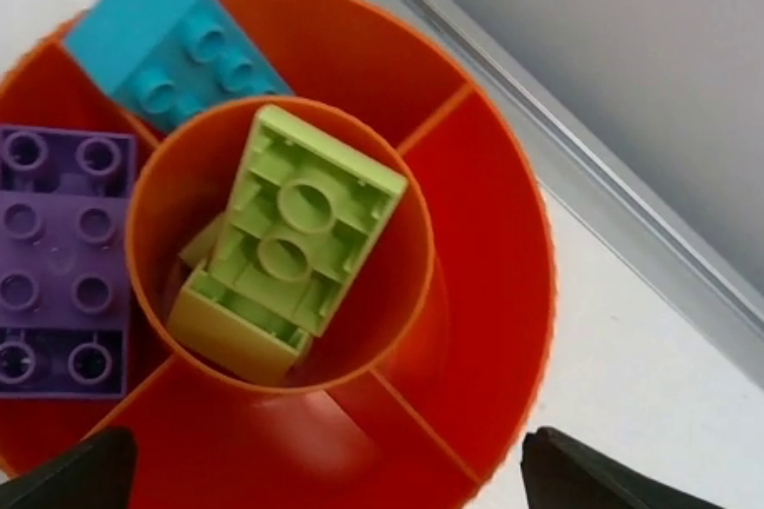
From the camera's view, which side of the purple brick seen at column 57, row 284 should I push, right or left, to slide it toward the lime green brick seen at column 311, row 206?
(A) left
(B) right

A

If a line-scan sensor read this frame column by column starting from the right edge, which would it capture first, the lime green brick seen at column 311, row 206 or the purple brick seen at column 57, row 284?
(A) the lime green brick
(B) the purple brick

A

Which is safer from a crop that removes the top part of the photo, the lime green brick seen at column 311, row 206 or the purple brick seen at column 57, row 284?
(A) the lime green brick
(B) the purple brick

B

